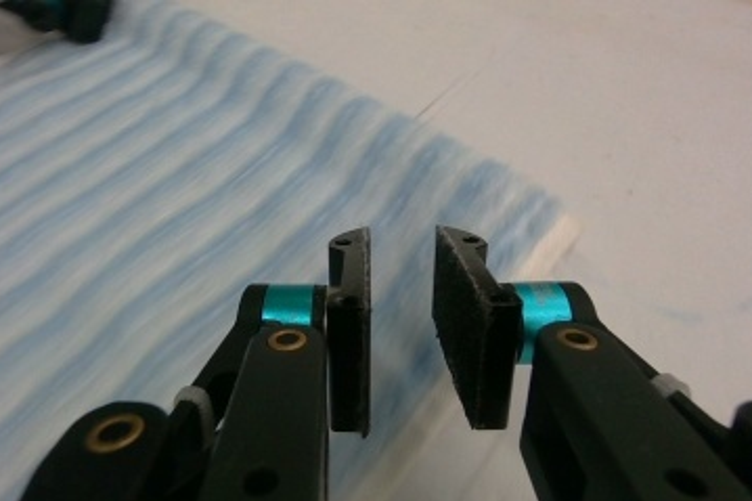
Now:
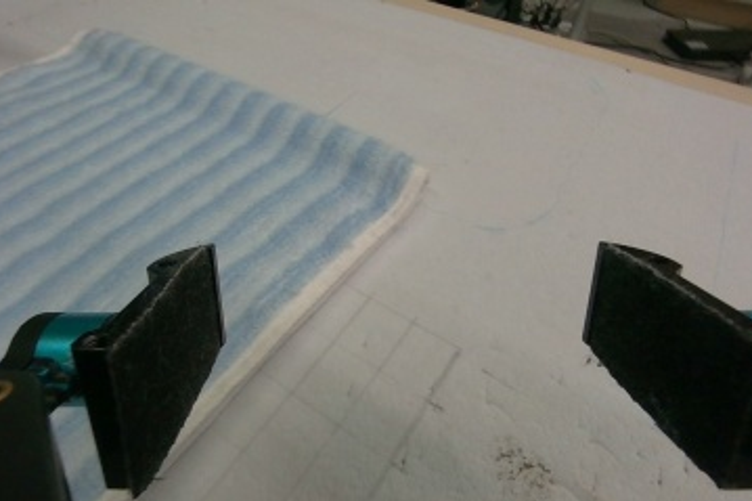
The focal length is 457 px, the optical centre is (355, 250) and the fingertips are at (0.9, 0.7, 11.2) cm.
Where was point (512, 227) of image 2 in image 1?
[713, 313]
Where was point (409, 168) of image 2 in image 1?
[551, 213]
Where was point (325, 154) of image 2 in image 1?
[419, 171]
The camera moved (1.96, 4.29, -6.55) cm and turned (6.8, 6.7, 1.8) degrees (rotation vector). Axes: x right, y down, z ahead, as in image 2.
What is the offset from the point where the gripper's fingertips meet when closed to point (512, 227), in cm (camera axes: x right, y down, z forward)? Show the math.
Match in image 1: (713, 313)
Lens distortion: small
Corrected for the turn = (713, 313) rotated by (-6.8, -6.7, -1.8) degrees = (642, 352)
Disparity in x = 642 - 512 = 130 px
Pixels from centre = 642 - 355 = 287 px
Depth = (focal length * move right - pixels from centre * move ahead) / disparity = (457 * 1.96 - 287 * (-6.55)) / 130 = (895.72 - (-1879.85)) / 130 = 2775.57 / 130 = 21.4 cm
Right of the camera = (x - centre x) * depth / focal length = (512 - 355) * 21.4 / 457 = 7.4 cm
Down from the camera = (y - centre y) * depth / focal length = (227 - 250) * 21.4 / 457 = -1.1 cm
From the fingertips = (right, down, depth) - fingertips = (7.4, -1.1, 21.4) - (0.9, 0.7, 11.2) = (6.5, -1.8, 10.2) cm
If I closed now, would that point be between the fingertips? no
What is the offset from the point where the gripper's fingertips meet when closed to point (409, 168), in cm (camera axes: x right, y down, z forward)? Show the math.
Match in image 1: (551, 213)
Lens distortion: small
Corrected for the turn = (551, 213) rotated by (-6.8, -6.7, -1.8) degrees = (490, 263)
Disparity in y = 263 - 168 = 95 px
Pixels from centre = 263 - 250 = 13 px
Depth = (focal length * move down - pixels from centre * move ahead) / disparity = (457 * 4.29 - 13 * (-6.55)) / 95 = (1960.53 - (-85.15)) / 95 = 2045.68 / 95 = 21.5 cm
Right of the camera = (x - centre x) * depth / focal length = (409 - 355) * 21.5 / 457 = 2.5 cm
Down from the camera = (y - centre y) * depth / focal length = (168 - 250) * 21.5 / 457 = -3.9 cm
From the fingertips = (right, down, depth) - fingertips = (2.5, -3.9, 21.5) - (0.9, 0.7, 11.2) = (1.6, -4.6, 10.3) cm
If I closed now, would that point be between the fingertips? no
